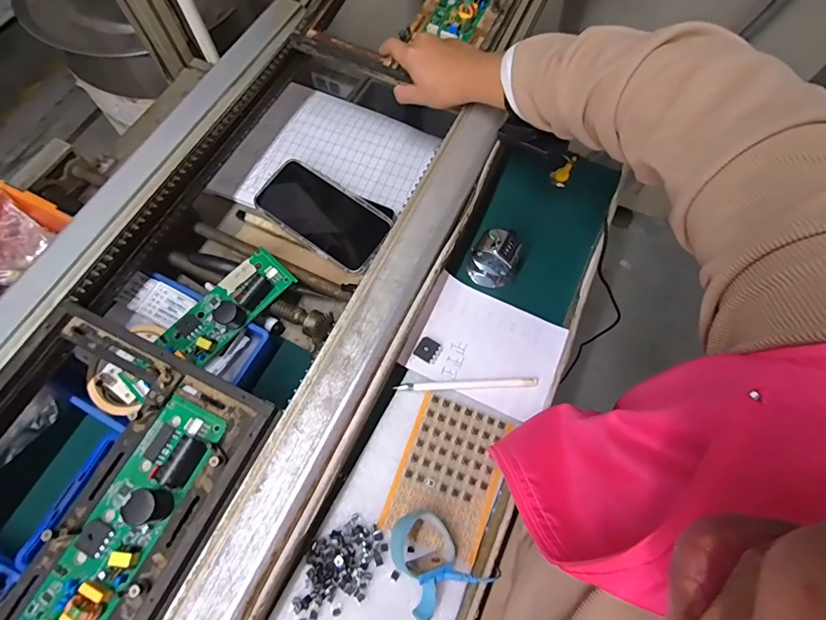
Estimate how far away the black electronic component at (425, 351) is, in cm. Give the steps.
Edges: (417, 344), (437, 356)
True size parallel to the image plane ≈ 2.3 cm
Apparent size = √((437 - 417)² + (356 - 344)²) = 23 px
Focal length ≈ 420 px
Depth = focal length × true size / apparent size = 420 × 2.3 / 23 = 42.0 cm
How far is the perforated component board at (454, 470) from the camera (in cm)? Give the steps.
Edges: (511, 422), (460, 560)
True size parallel to the image plane ≈ 13.0 cm
Apparent size = √((511 - 460)² + (560 - 422)²) = 147 px
Depth = focal length × true size / apparent size = 420 × 13.0 / 147 = 37.1 cm
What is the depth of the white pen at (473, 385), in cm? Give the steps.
Edges: (393, 387), (537, 382)
True size parallel to the image plane ≈ 13.4 cm
Apparent size = √((537 - 393)² + (387 - 382)²) = 144 px
Depth = focal length × true size / apparent size = 420 × 13.4 / 144 = 39.1 cm
